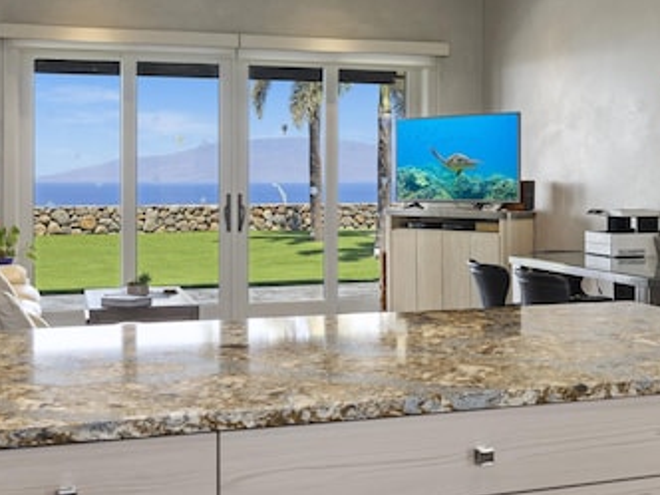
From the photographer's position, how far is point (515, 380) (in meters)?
1.72

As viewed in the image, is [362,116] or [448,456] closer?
[448,456]

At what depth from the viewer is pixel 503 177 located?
22.0 ft

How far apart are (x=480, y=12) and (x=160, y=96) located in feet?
8.74

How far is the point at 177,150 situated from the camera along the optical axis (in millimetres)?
7350

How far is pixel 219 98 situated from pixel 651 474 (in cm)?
601

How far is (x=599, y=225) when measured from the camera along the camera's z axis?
5.43 meters

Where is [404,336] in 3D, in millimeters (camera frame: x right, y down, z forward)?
(165, 196, 2151)

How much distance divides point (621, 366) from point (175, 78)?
5.93 meters

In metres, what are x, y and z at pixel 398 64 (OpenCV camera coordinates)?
(0.56, -1.48, 7.75)

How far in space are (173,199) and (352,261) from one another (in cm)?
151

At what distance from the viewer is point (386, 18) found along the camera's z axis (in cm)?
754

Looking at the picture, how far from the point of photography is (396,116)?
25.7ft

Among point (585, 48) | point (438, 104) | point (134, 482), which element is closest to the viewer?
point (134, 482)

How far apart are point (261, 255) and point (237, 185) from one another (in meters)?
0.57

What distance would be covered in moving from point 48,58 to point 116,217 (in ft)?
4.14

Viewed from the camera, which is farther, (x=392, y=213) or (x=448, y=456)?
(x=392, y=213)

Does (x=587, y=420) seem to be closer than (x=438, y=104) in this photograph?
Yes

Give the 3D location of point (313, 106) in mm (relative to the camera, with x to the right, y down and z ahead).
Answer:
(-133, -1118, 7618)

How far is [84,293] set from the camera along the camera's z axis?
23.2ft

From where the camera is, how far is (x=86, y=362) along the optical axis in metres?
1.88

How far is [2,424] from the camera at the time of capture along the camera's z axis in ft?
4.76

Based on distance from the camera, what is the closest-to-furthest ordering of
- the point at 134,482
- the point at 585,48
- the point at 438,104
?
the point at 134,482 < the point at 585,48 < the point at 438,104
